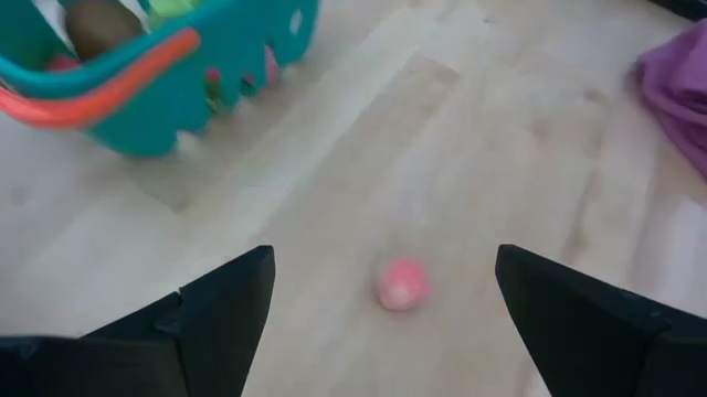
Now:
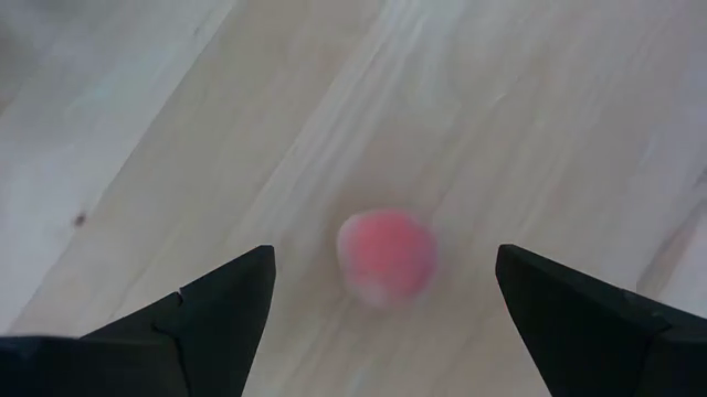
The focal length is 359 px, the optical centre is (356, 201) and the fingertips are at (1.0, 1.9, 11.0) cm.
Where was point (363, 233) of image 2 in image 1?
[394, 267]
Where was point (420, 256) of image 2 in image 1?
[422, 284]
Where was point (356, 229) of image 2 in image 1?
[390, 266]
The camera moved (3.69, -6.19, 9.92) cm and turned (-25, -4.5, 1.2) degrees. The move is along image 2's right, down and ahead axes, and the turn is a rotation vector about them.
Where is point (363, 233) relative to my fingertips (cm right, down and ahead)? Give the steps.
Same point in image 1: (394, 267)
Lens distortion: small
Without the rotation = (394, 267) rotated by (25, 4.5, -1.2) degrees = (424, 106)
Disparity in y = 106 − 233 = -127 px
Pixels from centre = 106 − 201 = -95 px
Depth = (focal length × move down − pixels from centre × move ahead) / disparity = (359 × (-6.19) − (-95) × 9.92) / (-127) = (-2222.21 − (-942.4)) / (-127) = -1279.81 / (-127) = 10.1 cm
Right of the camera = (x − centre x) × depth / focal length = (363 − 356) × 10.1 / 359 = 0.2 cm
Down from the camera = (y − centre y) × depth / focal length = (233 − 201) × 10.1 / 359 = 0.9 cm
From the fingertips = (right, down, depth) − fingertips = (0.2, 0.9, 10.1) − (1.0, 1.9, 11.0) = (-0.8, -1.0, -0.9) cm
Would the fingertips close on that exact spot? maybe
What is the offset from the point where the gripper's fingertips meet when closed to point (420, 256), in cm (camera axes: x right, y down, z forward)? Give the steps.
Same point in image 1: (422, 284)
Lens distortion: small
Without the rotation = (422, 284) rotated by (25, 4.5, -1.2) degrees = (452, 123)
Disparity in y = 123 − 256 = -133 px
Pixels from centre = 123 − 201 = -78 px
Depth = (focal length × move down − pixels from centre × move ahead) / disparity = (359 × (-6.19) − (-78) × 9.92) / (-133) = (-2222.21 − (-773.76)) / (-133) = -1448.45 / (-133) = 10.9 cm
Right of the camera = (x − centre x) × depth / focal length = (420 − 356) × 10.9 / 359 = 1.9 cm
Down from the camera = (y − centre y) × depth / focal length = (256 − 201) × 10.9 / 359 = 1.7 cm
From the fingertips = (right, down, depth) − fingertips = (1.9, 1.7, 10.9) − (1.0, 1.9, 11.0) = (0.9, -0.2, -0.1) cm
Would the fingertips close on that exact spot? yes
